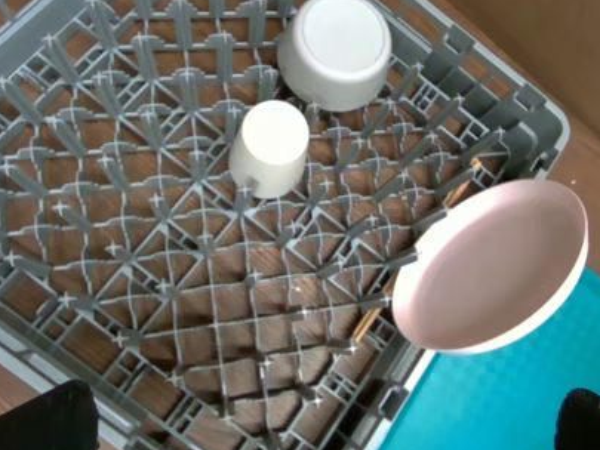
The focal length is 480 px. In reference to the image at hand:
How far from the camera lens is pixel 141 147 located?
1.662 ft

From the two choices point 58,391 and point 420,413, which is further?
point 420,413

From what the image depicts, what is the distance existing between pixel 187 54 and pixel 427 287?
356 millimetres

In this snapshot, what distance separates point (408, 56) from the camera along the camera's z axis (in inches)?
21.33

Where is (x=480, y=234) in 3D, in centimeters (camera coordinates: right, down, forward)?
(17.3, 0.9, 45.0)

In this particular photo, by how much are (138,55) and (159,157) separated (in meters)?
0.101

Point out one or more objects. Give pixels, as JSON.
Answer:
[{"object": "dish rack", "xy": [48, 209]}]

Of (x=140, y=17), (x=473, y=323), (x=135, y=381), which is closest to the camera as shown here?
(x=473, y=323)

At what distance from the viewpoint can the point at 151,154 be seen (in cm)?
51.1

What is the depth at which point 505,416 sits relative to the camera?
0.509m

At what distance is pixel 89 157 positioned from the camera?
1.640 feet

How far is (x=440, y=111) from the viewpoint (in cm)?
51.3

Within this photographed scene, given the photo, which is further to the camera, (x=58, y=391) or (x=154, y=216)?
(x=154, y=216)

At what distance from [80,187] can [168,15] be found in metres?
0.209

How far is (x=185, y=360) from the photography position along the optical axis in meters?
0.471

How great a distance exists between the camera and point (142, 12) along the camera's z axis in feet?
1.731

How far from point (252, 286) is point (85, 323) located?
0.527 feet

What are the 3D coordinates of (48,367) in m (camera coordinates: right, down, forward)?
(-0.201, 0.115, 0.392)
